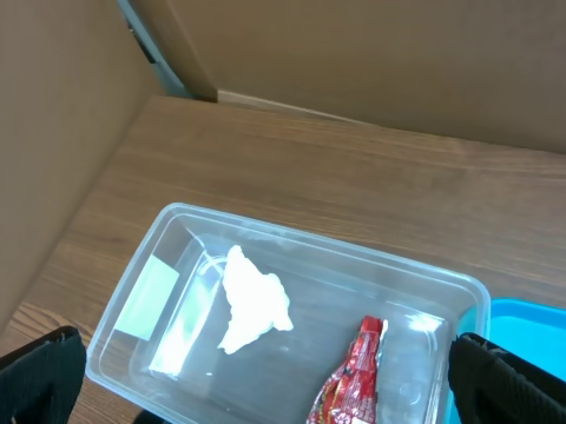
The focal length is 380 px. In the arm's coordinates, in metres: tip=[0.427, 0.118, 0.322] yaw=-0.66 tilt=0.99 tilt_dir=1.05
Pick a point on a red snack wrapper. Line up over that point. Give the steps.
Red snack wrapper: pixel (344, 405)
Spot straight below the gripper: (334, 407)
Error right in the picture ≈ 0.009 m
Error up in the picture ≈ 0.002 m
Picture right, in the arm's axes = (cos(yaw), sin(yaw)) = (cos(-0.66), sin(-0.66)) = (0.790, -0.613)
Picture up, in the arm's axes = (-sin(yaw), cos(yaw)) = (0.613, 0.790)
Move = error right × picture right + error up × picture up = 0.009 × (0.790, -0.613) + 0.002 × (0.613, 0.790) = (0.008, -0.004) m
Goal = tip + move = (0.427, 0.118) + (0.008, -0.004) = (0.435, 0.114) m
Distance to move = √(0.008² + (-0.004)²) = 0.009 m
Lined up before the move (within 0.02 m)? 0.009 < 0.02, so yes
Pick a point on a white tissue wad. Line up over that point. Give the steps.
White tissue wad: pixel (256, 295)
Spot straight below the gripper: (334, 407)
Error right in the picture ≈ -0.070 m
Error up in the picture ≈ 0.104 m
Picture right, in the arm's axes = (cos(yaw), sin(yaw)) = (cos(-0.66), sin(-0.66)) = (0.790, -0.613)
Picture up, in the arm's axes = (-sin(yaw), cos(yaw)) = (0.613, 0.790)
Move = error right × picture right + error up × picture up = -0.070 × (0.790, -0.613) + 0.104 × (0.613, 0.790) = (0.008, 0.125) m
Goal = tip + move = (0.427, 0.118) + (0.008, 0.125) = (0.435, 0.243) m
Distance to move = √(0.008² + 0.125²) = 0.125 m
Lined up before the move (within 0.02 m)? 0.125 ≥ 0.02, so no
